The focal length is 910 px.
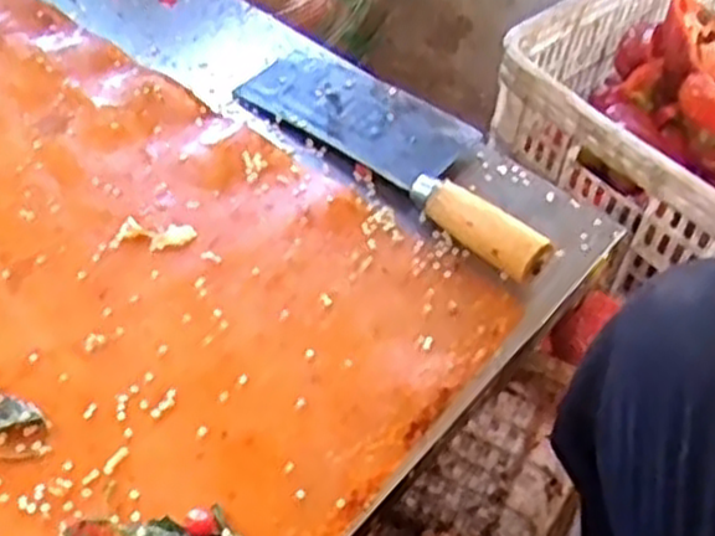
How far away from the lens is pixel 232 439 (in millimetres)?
501

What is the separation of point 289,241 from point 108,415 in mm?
159

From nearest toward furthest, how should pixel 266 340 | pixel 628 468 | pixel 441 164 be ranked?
pixel 628 468 → pixel 266 340 → pixel 441 164

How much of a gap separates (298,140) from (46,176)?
174 millimetres

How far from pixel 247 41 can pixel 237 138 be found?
0.123 metres

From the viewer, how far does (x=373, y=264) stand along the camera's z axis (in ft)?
1.927

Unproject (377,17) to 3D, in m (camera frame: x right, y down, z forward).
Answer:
(0.025, -0.305, 1.114)

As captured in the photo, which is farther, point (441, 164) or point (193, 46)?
point (193, 46)

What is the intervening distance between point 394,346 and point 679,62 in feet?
2.140

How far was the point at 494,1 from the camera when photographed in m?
1.473

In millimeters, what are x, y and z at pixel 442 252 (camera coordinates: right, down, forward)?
(56, -10, 597)

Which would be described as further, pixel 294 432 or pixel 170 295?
pixel 170 295

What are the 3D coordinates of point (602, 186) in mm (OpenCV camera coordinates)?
(246, -82, 911)

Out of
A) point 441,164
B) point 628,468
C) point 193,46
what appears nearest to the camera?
point 628,468

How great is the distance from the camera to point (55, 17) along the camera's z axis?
2.412 feet

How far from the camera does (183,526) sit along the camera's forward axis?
0.461 m

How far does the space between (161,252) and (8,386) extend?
125 millimetres

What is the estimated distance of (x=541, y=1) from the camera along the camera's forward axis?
1.508m

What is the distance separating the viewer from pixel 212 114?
0.672 metres

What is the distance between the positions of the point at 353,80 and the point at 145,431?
0.328m

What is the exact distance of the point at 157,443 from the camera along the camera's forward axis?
495mm

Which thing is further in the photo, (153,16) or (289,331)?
(153,16)

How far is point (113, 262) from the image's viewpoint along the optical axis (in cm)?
57.7
